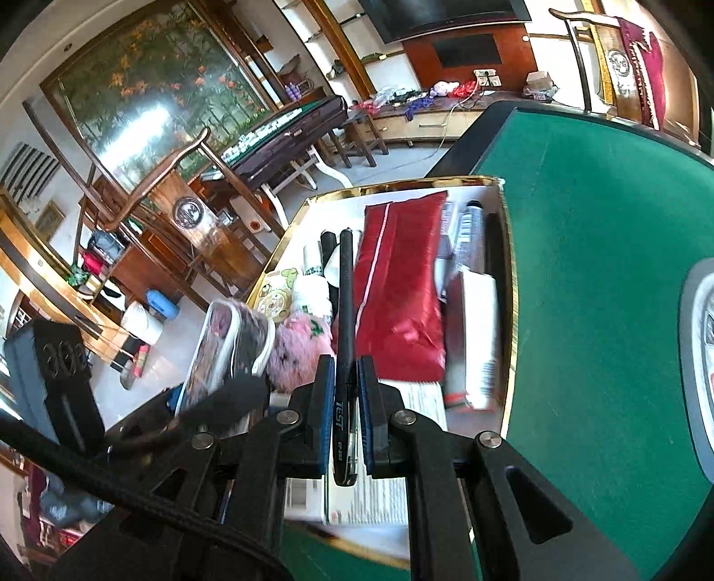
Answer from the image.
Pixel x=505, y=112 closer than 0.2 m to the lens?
Nope.
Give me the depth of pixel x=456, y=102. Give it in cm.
156.8 cm.
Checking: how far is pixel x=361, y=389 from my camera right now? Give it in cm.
9.5 cm.
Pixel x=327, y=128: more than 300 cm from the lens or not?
Nope.
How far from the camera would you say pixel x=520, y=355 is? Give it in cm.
16.7 cm.
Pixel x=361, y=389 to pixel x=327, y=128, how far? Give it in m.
1.619 m.
